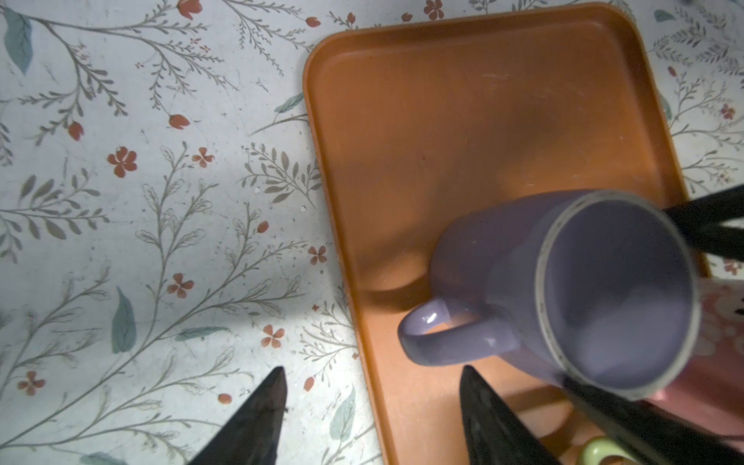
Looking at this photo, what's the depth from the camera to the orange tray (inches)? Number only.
7.3
